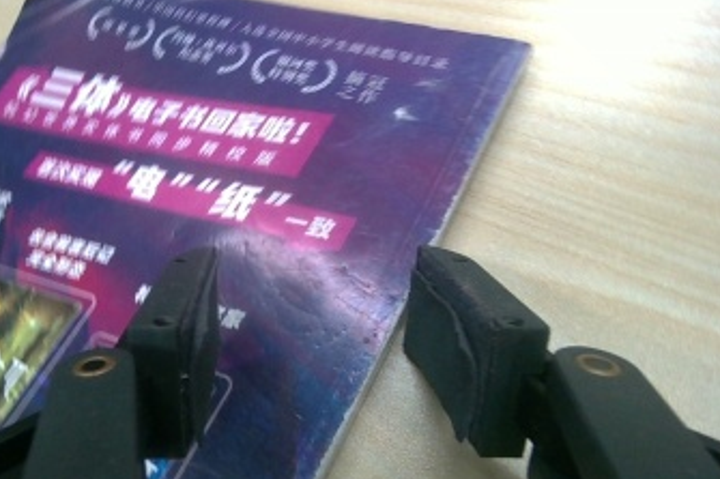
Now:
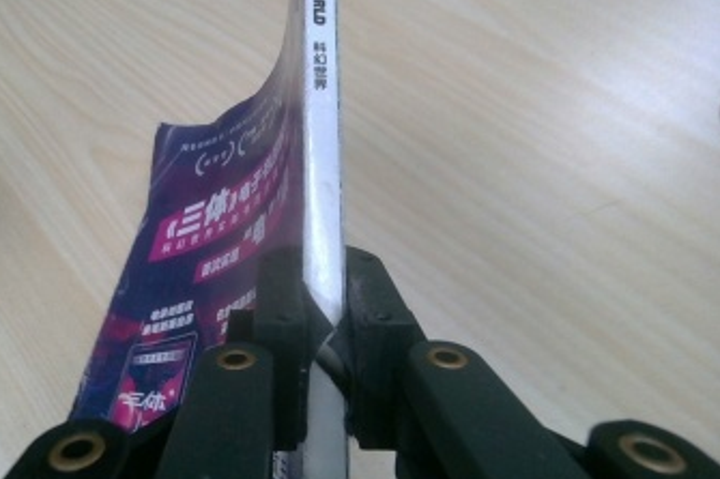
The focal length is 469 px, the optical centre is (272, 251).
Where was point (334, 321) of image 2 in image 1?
moved
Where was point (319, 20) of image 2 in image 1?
out of view
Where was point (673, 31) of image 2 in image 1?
out of view
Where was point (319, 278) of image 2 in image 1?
moved
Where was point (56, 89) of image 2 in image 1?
out of view
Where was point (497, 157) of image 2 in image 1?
out of view
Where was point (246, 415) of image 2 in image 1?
on the gripper
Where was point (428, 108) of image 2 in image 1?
out of view
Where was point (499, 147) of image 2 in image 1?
out of view
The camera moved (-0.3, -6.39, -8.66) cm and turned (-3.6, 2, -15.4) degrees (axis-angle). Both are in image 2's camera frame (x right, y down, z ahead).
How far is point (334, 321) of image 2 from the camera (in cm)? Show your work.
Same point in image 1: it moved, so can't triangulate
Estimated depth ≈ 8.7 cm
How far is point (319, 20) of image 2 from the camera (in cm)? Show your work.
Same point in image 1: out of view, so can't triangulate
Estimated depth ≈ 10.3 cm
